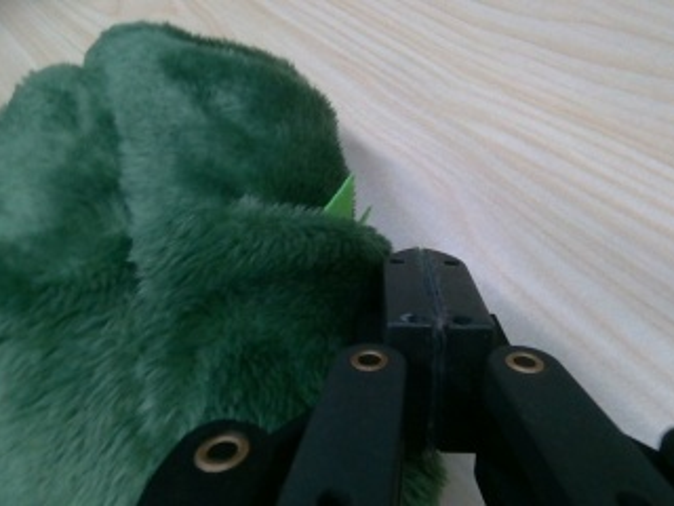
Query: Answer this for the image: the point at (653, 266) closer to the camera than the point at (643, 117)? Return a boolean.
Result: true
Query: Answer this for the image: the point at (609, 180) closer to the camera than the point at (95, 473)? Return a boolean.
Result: false
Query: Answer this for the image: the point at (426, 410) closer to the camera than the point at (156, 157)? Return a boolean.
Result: true
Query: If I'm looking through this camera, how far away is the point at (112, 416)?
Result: ~81 mm
